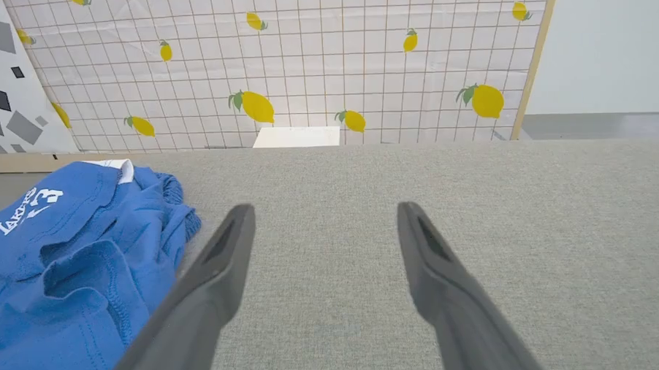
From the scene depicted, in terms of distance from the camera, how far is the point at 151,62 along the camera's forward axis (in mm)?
881

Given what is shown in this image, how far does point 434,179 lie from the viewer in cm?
37.6

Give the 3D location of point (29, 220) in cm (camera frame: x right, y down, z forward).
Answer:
(-25.4, 3.0, 28.3)

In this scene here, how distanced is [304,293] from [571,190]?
0.276 metres

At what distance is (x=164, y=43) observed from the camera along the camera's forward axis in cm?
85.3

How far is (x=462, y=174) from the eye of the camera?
382 mm

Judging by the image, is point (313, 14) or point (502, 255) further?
point (313, 14)

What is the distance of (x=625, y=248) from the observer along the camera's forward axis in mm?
286

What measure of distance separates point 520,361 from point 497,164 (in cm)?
37.5

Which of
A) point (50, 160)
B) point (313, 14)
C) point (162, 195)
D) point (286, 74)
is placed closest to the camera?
point (162, 195)

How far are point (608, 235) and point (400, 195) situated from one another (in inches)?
6.86

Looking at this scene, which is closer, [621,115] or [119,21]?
[119,21]

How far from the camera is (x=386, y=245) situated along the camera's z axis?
0.299 metres

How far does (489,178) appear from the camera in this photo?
375 mm

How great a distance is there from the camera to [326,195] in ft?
1.188

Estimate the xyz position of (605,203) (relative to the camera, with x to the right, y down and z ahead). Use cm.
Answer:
(25.3, 1.7, 33.2)

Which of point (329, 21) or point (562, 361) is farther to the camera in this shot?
point (329, 21)

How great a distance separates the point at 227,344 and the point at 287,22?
2.491 ft

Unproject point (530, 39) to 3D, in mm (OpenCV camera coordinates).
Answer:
(457, -334, 824)

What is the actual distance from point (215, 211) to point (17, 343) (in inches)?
7.13

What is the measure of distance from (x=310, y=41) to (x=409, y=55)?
238 mm

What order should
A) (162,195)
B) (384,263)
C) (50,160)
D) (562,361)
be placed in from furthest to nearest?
(50,160), (162,195), (384,263), (562,361)

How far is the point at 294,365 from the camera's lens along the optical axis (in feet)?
0.731
